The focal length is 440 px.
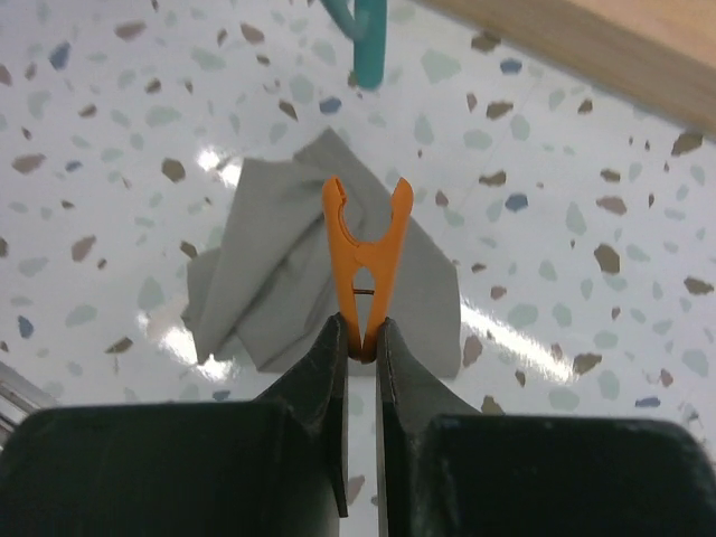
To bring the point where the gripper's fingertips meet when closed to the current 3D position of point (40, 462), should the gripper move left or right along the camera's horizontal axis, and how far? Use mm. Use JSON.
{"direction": "left", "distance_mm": 22}

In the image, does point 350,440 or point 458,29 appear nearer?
point 350,440

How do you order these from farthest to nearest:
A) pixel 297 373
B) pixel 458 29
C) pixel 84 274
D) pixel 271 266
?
pixel 458 29
pixel 84 274
pixel 271 266
pixel 297 373

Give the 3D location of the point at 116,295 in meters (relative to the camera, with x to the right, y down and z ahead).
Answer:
(-0.166, 0.014, 0.290)

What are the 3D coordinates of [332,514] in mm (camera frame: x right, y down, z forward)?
(-6, 41, 74)

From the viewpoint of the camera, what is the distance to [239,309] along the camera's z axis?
262 millimetres

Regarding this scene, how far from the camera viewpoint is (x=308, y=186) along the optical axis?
11.60 inches

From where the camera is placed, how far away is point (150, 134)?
30.6 centimetres

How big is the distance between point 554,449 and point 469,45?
0.339 metres

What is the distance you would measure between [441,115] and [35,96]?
0.289m

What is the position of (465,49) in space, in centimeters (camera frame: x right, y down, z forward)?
(7.1, -16.2, 31.4)

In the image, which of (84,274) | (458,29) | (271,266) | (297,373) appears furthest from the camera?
(458,29)

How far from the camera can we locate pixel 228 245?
28.4cm

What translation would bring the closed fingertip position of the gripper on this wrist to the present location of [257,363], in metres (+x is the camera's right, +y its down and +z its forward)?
(-0.064, 0.035, 0.115)

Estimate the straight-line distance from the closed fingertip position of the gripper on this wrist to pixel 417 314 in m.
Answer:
0.143

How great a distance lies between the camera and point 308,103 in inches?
12.14

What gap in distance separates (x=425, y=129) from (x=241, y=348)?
7.63 inches

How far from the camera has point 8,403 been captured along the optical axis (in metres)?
0.282

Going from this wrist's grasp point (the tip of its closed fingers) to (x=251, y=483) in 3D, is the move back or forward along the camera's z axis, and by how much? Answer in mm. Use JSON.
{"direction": "back", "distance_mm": 118}

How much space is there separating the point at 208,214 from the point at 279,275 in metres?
0.071

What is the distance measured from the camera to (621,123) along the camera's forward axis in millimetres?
305

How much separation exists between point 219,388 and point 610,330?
0.256 metres

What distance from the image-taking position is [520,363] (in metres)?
0.283

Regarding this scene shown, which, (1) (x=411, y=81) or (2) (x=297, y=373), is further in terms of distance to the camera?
(1) (x=411, y=81)

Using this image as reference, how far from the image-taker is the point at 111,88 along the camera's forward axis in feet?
1.020

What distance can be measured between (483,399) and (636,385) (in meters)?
0.099
